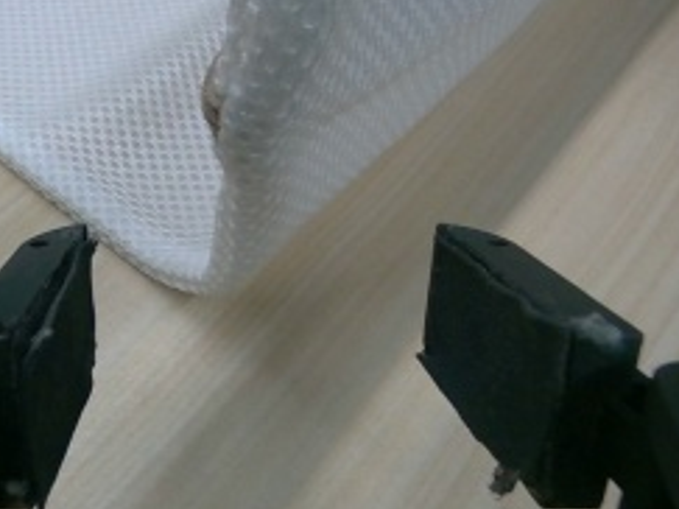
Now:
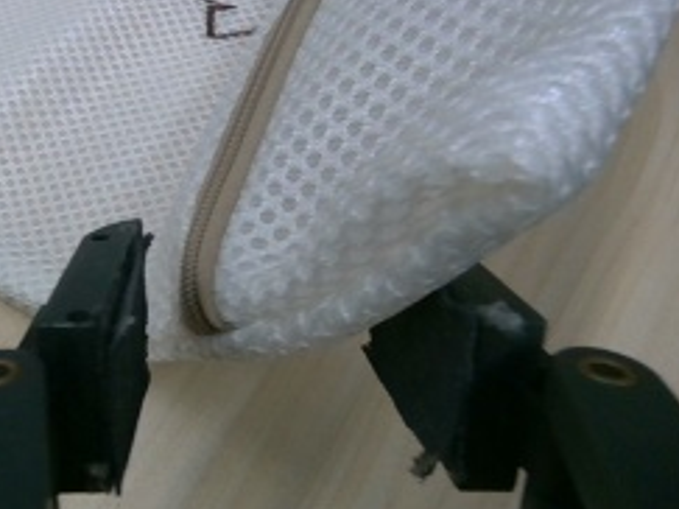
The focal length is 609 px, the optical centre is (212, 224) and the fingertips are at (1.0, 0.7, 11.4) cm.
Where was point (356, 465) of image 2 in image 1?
[471, 464]
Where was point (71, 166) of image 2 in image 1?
[208, 150]
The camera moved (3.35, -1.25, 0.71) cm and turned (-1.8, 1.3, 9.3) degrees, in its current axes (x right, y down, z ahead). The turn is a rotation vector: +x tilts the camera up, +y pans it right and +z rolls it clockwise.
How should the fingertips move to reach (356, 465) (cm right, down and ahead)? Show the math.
Same point in image 1: (471, 464)
Lens distortion: small
Without the rotation = (471, 464) rotated by (1.8, -1.3, -9.3) degrees = (485, 397)
Shift in x = 485 - 356 = 129 px
Pixels from centre = 485 - 212 = 273 px
Depth = (focal length * move right - pixels from centre * move ahead) / shift = (609 * 3.35 - 273 * 0.71) / 129 = (2040.15 - 193.83) / 129 = 1846.32 / 129 = 14.3 cm
Right of the camera = (x - centre x) * depth / focal length = (356 - 212) * 14.3 / 609 = 3.4 cm
Down from the camera = (y - centre y) * depth / focal length = (465 - 224) * 14.3 / 609 = 5.7 cm
From the fingertips = (right, down, depth) - fingertips = (3.4, 5.7, 14.3) - (1.0, 0.7, 11.4) = (2.4, 5.0, 2.9) cm
Would closing now pinch that exact spot? no
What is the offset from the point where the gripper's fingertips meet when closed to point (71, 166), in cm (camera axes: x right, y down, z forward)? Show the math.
Same point in image 1: (208, 150)
Lens distortion: small
Without the rotation = (208, 150) rotated by (1.8, -1.3, -9.3) degrees = (181, 133)
Shift in x = 181 - 71 = 110 px
Pixels from centre = 181 - 212 = -31 px
Depth = (focal length * move right - pixels from centre * move ahead) / shift = (609 * 3.35 - (-31) * 0.71) / 110 = (2040.15 - (-22.01)) / 110 = 2062.16 / 110 = 18.7 cm
Right of the camera = (x - centre x) * depth / focal length = (71 - 212) * 18.7 / 609 = -4.3 cm
Down from the camera = (y - centre y) * depth / focal length = (166 - 224) * 18.7 / 609 = -1.8 cm
From the fingertips = (right, down, depth) - fingertips = (-4.3, -1.8, 18.7) - (1.0, 0.7, 11.4) = (-5.3, -2.5, 7.3) cm
Would closing now pinch that exact spot? no
